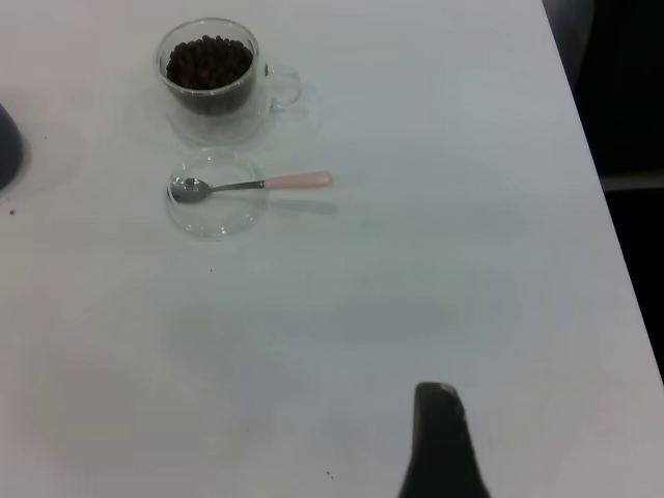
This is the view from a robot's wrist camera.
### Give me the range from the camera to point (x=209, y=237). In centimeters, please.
Approx. 53.1 cm

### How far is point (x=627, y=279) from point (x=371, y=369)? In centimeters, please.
Approx. 22.1 cm

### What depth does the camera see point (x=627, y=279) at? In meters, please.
Approx. 0.512 m

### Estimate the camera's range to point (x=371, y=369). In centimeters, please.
Approx. 47.6 cm

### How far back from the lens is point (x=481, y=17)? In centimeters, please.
Approx. 65.5 cm

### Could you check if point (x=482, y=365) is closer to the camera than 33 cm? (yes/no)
No

